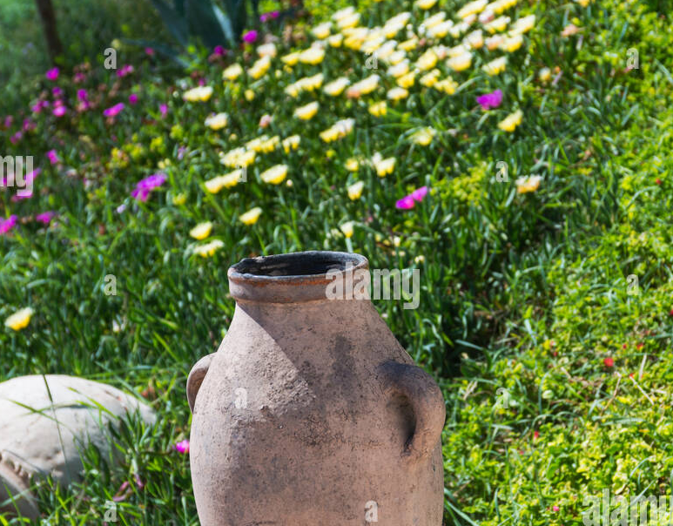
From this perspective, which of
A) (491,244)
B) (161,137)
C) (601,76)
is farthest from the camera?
(161,137)

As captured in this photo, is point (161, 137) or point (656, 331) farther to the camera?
point (161, 137)

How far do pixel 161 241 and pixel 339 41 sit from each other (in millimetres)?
1808

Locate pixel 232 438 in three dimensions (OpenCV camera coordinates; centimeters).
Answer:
(-22, 37, 205)

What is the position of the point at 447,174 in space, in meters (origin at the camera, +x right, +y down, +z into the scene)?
(0.53, -0.42, 4.66)

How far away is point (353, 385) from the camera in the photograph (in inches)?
80.4

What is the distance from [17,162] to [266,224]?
8.83 feet

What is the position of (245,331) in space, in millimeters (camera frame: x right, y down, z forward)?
(-201, 151, 2150)

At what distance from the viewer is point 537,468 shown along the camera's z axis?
125 inches

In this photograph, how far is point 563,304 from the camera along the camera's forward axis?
12.2 feet

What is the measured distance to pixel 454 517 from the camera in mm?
3197

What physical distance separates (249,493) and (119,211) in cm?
333

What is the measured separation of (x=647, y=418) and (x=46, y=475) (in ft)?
7.08

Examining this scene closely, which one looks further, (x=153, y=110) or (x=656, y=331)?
(x=153, y=110)

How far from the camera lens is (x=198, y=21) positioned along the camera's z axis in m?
7.43

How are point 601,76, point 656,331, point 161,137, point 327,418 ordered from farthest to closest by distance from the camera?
point 161,137 → point 601,76 → point 656,331 → point 327,418

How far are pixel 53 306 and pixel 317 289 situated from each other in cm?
289

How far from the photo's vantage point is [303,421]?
6.57 ft

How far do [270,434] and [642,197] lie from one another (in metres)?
2.46

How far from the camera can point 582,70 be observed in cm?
497

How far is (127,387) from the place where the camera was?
3888 millimetres

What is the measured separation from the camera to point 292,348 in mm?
2068
